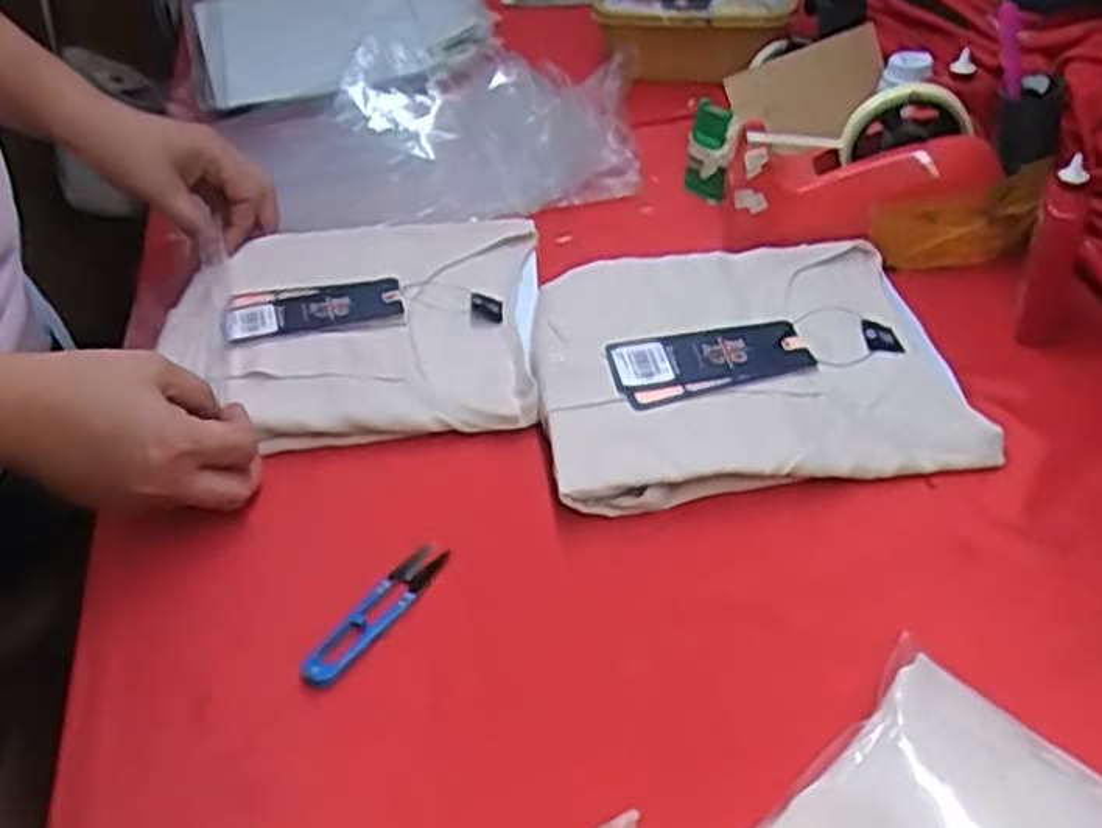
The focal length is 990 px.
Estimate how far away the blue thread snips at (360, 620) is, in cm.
52.8
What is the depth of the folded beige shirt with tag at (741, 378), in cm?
63.4
